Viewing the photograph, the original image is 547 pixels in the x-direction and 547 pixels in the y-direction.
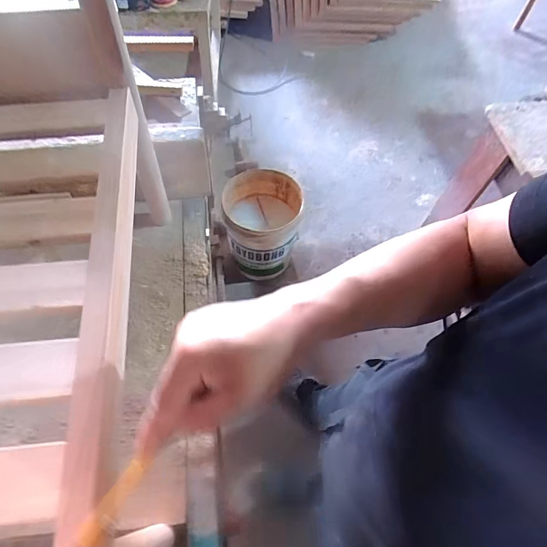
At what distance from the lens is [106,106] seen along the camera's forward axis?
1.759 ft

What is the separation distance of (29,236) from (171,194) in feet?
1.53

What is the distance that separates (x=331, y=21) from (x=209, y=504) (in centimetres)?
243.0

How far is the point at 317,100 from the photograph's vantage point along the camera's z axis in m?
2.32

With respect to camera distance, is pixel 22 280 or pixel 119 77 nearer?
pixel 22 280

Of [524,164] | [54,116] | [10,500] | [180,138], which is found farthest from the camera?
[524,164]

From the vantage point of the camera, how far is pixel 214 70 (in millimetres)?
2103

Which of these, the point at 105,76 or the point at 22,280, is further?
the point at 105,76

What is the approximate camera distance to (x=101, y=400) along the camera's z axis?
0.35m

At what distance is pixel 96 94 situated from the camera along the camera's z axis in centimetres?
62.2

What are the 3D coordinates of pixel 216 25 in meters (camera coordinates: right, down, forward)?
(-0.342, -1.410, 2.204)

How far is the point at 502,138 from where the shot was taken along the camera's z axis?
3.695ft

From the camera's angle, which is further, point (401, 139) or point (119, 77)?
point (401, 139)

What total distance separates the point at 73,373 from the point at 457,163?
2.15 meters

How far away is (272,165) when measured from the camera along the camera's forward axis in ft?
6.38

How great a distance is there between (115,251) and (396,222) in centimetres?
160.9

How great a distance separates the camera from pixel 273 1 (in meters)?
2.43

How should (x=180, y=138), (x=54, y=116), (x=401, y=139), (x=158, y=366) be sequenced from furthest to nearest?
1. (x=401, y=139)
2. (x=180, y=138)
3. (x=158, y=366)
4. (x=54, y=116)

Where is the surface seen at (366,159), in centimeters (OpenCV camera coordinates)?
(47.9, -59.1, 205.3)

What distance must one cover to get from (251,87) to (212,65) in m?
0.24

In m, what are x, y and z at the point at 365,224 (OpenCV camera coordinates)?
(0.421, -0.223, 1.812)

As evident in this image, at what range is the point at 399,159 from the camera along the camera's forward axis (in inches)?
81.32

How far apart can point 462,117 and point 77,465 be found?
248.4 centimetres
